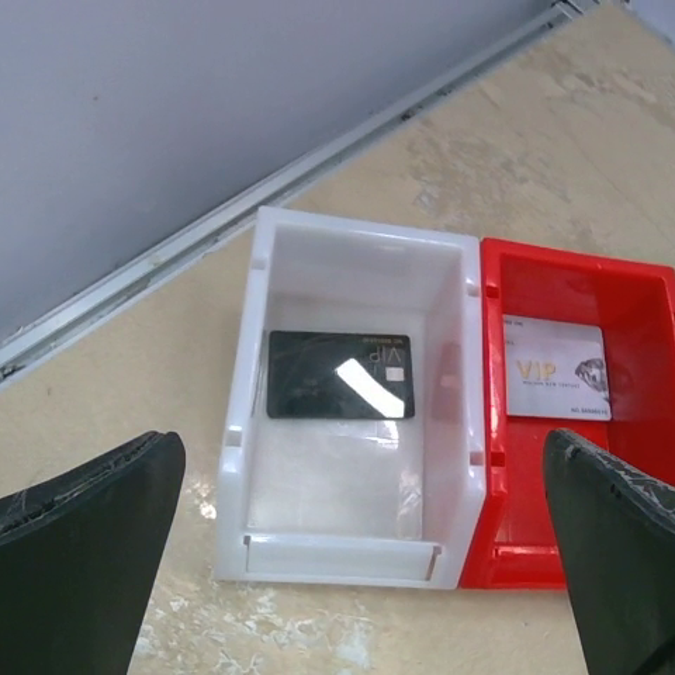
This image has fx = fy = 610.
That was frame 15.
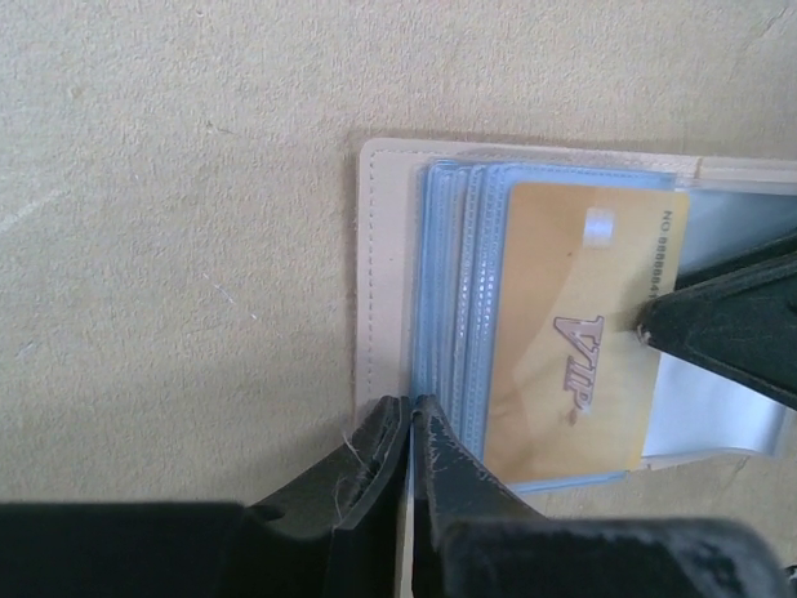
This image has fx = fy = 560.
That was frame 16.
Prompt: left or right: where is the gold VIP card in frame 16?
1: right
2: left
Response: 1

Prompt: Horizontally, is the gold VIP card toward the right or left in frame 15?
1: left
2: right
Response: 2

